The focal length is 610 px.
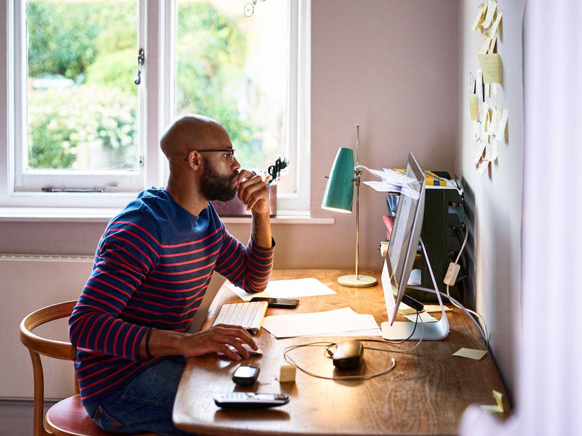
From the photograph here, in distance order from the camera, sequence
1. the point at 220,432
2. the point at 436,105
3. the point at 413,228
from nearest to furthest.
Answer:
the point at 220,432, the point at 413,228, the point at 436,105

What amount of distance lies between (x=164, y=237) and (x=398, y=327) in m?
0.66

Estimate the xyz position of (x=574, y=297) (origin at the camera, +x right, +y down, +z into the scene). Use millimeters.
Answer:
(424, 119, 923)

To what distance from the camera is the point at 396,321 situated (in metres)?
1.65

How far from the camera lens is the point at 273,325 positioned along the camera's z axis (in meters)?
1.64

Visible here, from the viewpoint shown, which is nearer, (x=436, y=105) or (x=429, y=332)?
(x=429, y=332)

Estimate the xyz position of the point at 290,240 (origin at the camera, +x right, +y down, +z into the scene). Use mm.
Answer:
(-3, 90, 2476)

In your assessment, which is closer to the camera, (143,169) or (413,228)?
(413,228)

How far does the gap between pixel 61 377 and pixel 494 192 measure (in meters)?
1.90

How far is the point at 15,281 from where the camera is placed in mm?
2484

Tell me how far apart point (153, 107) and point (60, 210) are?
617 millimetres

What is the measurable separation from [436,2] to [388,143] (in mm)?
578

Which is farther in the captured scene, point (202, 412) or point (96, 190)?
point (96, 190)

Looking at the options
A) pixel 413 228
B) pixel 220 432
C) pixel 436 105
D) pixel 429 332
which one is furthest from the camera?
pixel 436 105

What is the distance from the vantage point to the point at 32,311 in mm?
2493

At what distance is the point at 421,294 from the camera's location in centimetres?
184

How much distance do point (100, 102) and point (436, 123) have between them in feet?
4.83

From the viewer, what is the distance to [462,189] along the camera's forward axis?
6.69 feet

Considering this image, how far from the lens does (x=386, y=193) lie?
245 cm

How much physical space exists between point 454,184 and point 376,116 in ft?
1.78

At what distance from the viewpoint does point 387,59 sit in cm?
243

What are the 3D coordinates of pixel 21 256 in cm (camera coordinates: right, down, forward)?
(-113, 16, 250)

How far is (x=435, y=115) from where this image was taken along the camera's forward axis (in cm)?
242
